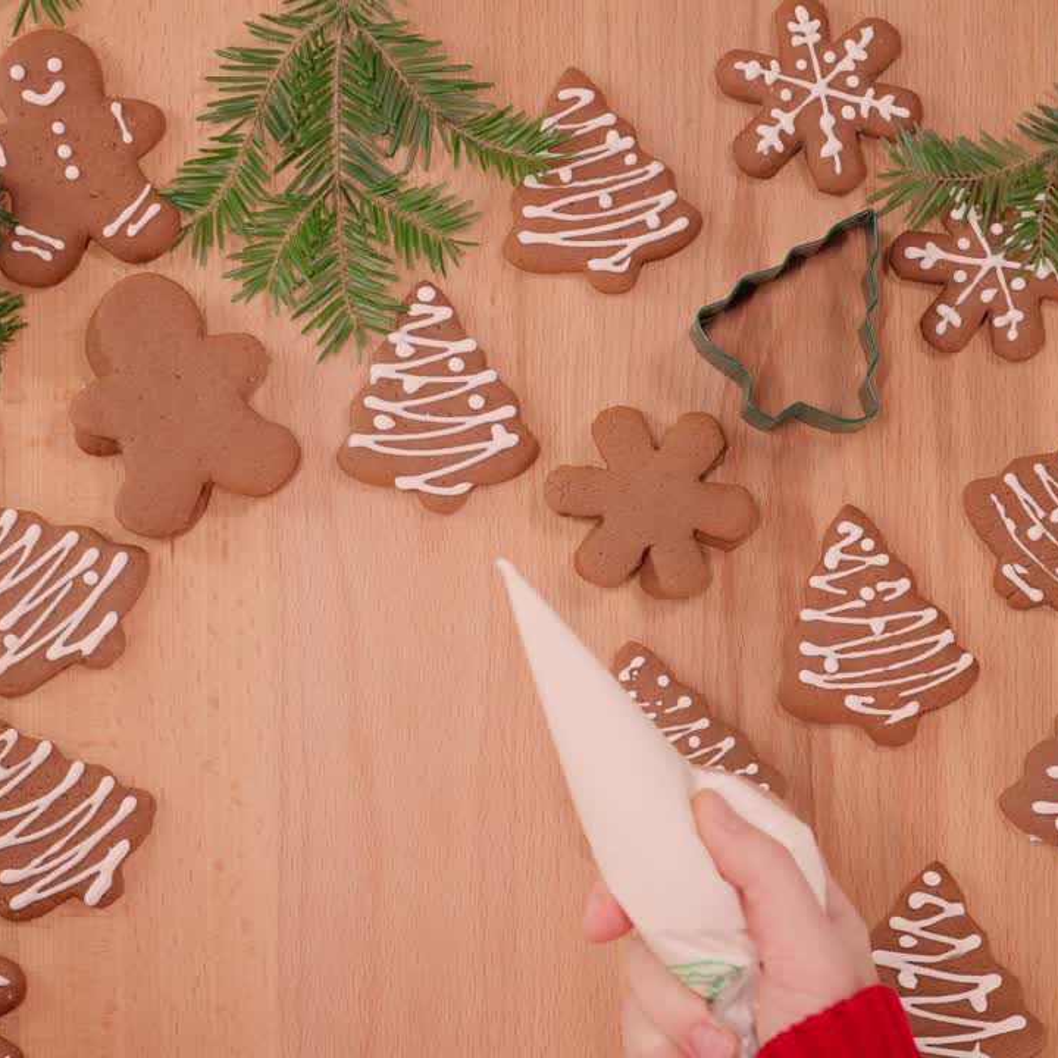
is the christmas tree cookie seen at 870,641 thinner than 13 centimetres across Yes.
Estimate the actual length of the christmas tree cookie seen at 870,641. 8.5 centimetres.
